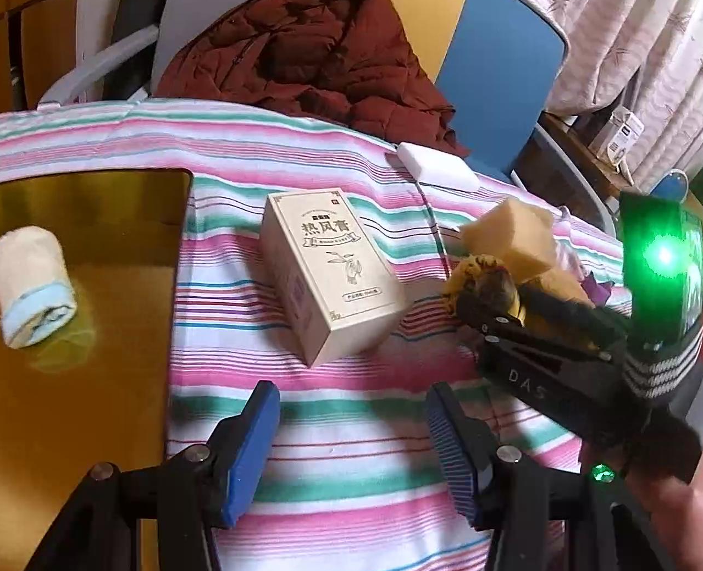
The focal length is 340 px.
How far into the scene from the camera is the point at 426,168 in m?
0.35

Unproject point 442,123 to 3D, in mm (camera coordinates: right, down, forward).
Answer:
(211, -379, 707)

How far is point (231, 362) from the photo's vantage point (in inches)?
7.17

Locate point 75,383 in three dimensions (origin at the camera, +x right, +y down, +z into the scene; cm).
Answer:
(-16.2, 5.5, 14.4)

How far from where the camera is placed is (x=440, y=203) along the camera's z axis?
0.34 metres

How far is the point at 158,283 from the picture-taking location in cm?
20.0

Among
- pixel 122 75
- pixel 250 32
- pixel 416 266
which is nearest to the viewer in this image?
pixel 416 266

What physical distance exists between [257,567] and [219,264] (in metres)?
0.19

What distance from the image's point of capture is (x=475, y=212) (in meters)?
0.35

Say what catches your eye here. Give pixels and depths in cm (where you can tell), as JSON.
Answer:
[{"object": "gold container", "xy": [57, 409]}, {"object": "striped tablecloth", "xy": [349, 519], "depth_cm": 14.6}, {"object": "beige box", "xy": [332, 272], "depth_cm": 17.6}]

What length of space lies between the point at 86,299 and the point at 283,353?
14.1 centimetres

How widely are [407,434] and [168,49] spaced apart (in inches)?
38.03

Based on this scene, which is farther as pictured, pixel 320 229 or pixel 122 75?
pixel 122 75

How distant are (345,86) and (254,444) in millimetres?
738

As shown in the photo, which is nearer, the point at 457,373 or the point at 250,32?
the point at 457,373

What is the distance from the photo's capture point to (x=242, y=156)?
0.30 metres

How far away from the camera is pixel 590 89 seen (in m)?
0.85

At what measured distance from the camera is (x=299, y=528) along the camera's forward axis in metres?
0.14
